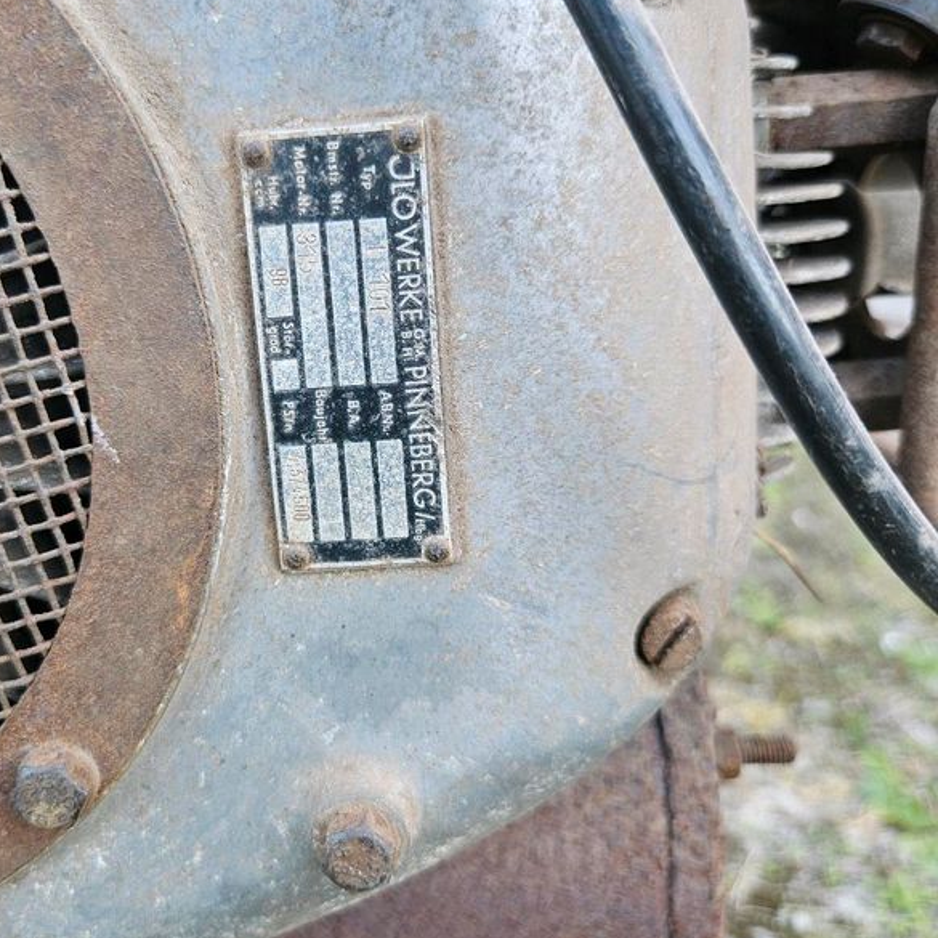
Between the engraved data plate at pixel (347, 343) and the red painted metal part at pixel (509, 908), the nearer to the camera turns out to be the engraved data plate.
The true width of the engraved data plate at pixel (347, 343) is 3 cm.
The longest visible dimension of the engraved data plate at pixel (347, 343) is 7 cm.
